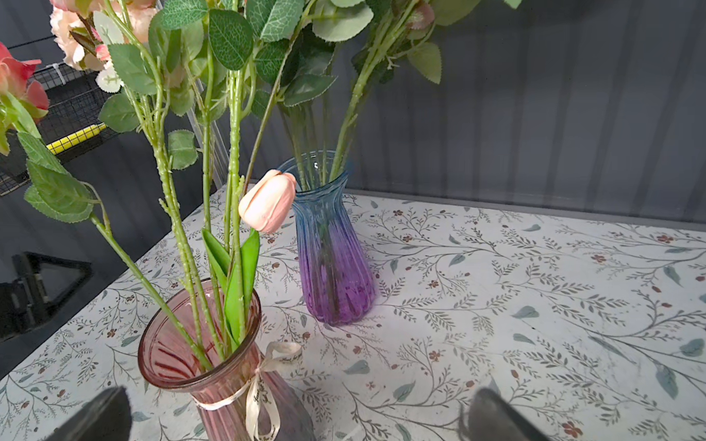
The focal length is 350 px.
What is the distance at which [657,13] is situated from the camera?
0.476 metres

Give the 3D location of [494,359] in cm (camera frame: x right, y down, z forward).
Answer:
(16.2, 15.3, 44.7)

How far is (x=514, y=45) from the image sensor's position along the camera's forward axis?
546mm

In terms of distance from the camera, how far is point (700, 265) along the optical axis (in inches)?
20.28

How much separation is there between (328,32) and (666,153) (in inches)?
21.64

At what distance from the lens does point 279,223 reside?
0.244 metres

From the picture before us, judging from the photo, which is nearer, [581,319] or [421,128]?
[581,319]

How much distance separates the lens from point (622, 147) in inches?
22.64

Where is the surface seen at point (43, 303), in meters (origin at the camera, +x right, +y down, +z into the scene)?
(-0.287, 0.072, 0.282)

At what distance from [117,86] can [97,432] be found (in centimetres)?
26.9

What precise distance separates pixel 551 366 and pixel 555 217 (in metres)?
0.267

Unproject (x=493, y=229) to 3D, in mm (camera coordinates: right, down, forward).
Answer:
(226, 12, 621)

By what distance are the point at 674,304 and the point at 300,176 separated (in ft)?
1.527

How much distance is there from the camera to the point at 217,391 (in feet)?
0.819

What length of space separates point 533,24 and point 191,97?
487mm

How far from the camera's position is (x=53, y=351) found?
53.5cm

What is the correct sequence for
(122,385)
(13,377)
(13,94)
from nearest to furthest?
(13,94) → (122,385) → (13,377)

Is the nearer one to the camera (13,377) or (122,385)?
(122,385)

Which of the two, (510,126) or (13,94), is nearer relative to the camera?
(13,94)

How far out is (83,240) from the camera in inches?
25.56

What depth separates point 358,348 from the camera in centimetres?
47.7

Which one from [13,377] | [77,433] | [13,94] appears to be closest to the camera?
[77,433]

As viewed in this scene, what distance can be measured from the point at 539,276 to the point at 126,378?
2.018 feet
